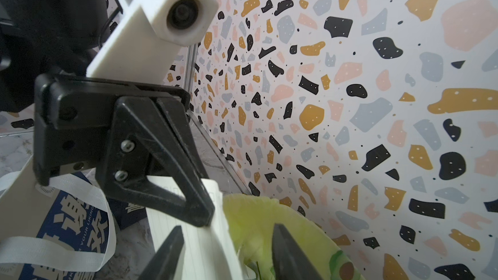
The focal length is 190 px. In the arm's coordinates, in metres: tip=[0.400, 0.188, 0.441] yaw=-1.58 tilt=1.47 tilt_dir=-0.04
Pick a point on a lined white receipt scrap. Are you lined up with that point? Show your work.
Lined white receipt scrap: at (211, 271)
Where the gripper would land if it went straight down: (230, 234)
Gap right in the picture ≈ -0.004 m
Gap up in the picture ≈ -0.007 m
Picture right, in the arm's axes = (cos(yaw), sin(yaw)) = (cos(-1.58), sin(-1.58)) = (-0.009, -1.000)
Picture up, in the arm's axes = (-sin(yaw), cos(yaw)) = (1.000, -0.009)
Move = gap right · picture right + gap up · picture up = -0.004 · (-0.009, -1.000) + (-0.007) · (1.000, -0.009) = (-0.007, 0.004) m
Goal = tip + move = (0.400, 0.188) + (-0.007, 0.004) = (0.393, 0.192) m
Distance to move = √((-0.007)² + 0.004²) = 0.008 m
Lined up (within 0.02 m)? 0.008 < 0.02, so yes
